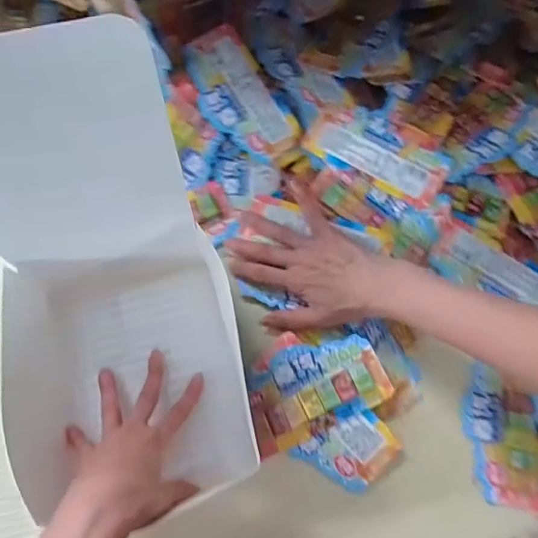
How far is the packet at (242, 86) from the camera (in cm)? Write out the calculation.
Edges: (196, 38), (285, 165)
True size ≈ 16.4 cm
Apparent size = √((285 - 196)² + (165 - 38)²) = 155 px
Focal length ≈ 460 px
Depth = focal length × true size / apparent size = 460 × 16.4 / 155 = 48.7 cm
